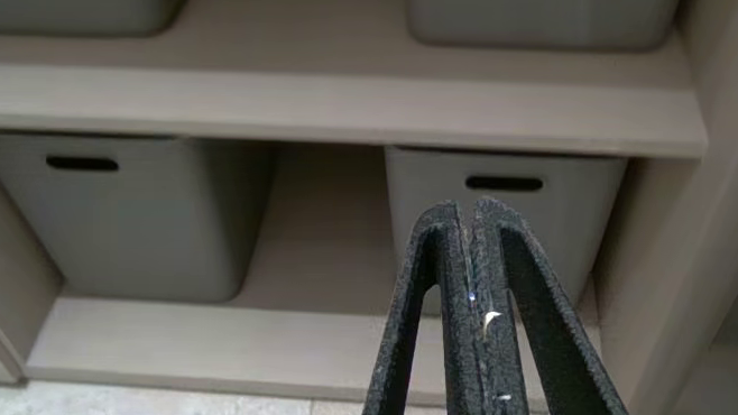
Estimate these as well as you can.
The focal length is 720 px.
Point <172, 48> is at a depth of 67.3 cm.
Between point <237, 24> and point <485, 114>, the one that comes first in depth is point <485, 114>.
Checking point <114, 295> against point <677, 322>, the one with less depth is point <677, 322>.
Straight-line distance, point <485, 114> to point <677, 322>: 26.8 cm.
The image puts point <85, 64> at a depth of 66.3 cm.
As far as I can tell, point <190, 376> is 90.5 cm from the camera.
